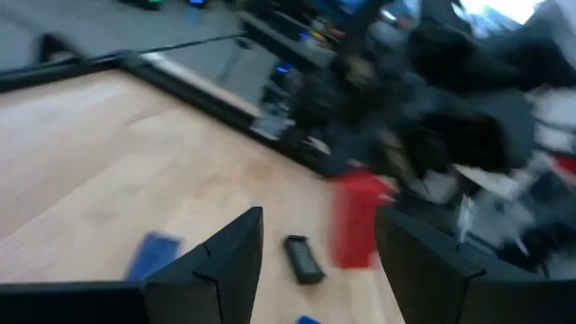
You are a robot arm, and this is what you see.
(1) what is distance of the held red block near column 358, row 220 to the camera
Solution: 17.8 cm
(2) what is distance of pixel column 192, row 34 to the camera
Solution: 393.8 cm
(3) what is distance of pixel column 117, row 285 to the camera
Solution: 3.6 cm
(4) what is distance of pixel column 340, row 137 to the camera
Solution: 21.4 cm
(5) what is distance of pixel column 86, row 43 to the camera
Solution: 231.4 cm
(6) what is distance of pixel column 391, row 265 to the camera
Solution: 9.1 cm
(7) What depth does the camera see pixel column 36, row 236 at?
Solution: 23.9 cm
